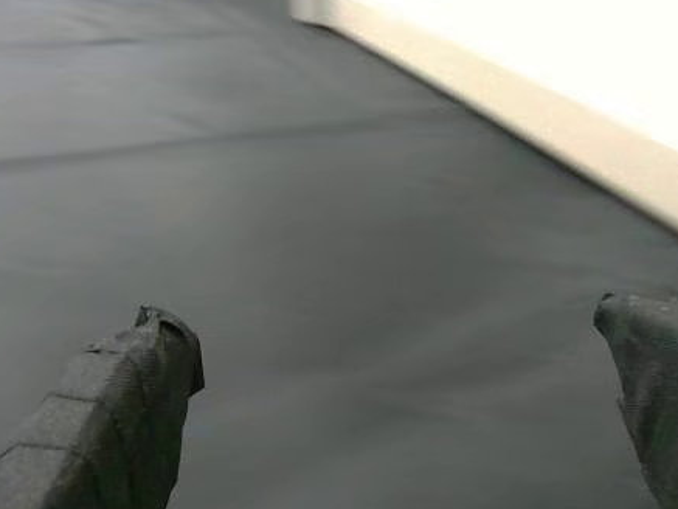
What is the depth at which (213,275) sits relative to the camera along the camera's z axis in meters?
0.27

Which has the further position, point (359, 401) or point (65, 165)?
point (65, 165)

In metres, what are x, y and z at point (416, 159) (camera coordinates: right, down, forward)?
(0.045, -0.055, 0.369)

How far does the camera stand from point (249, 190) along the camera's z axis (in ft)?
1.08

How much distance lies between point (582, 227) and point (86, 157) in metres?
0.27

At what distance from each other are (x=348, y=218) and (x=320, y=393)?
11.7 cm

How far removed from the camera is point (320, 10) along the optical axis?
0.59m

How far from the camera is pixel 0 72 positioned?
1.493 ft

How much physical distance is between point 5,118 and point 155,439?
1.204 feet

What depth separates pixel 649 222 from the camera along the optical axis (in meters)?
0.32

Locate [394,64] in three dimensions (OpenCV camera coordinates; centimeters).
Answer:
(4.5, -15.3, 51.4)

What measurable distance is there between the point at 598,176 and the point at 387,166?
11.7 cm

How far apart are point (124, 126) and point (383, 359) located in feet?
0.80

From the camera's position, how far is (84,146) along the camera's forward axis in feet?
1.19

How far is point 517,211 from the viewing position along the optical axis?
0.32 m

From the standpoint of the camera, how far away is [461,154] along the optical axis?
1.241ft

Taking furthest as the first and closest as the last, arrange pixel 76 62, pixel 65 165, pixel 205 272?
pixel 76 62 → pixel 65 165 → pixel 205 272

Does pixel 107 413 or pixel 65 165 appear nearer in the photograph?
pixel 107 413

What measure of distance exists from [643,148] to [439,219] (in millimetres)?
113

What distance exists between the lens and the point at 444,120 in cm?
42.3

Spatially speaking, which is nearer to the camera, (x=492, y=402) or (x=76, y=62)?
(x=492, y=402)

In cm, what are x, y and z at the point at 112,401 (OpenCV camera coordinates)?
(-2.6, 1.7, 7.4)

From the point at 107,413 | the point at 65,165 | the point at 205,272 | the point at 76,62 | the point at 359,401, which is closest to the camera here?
the point at 107,413
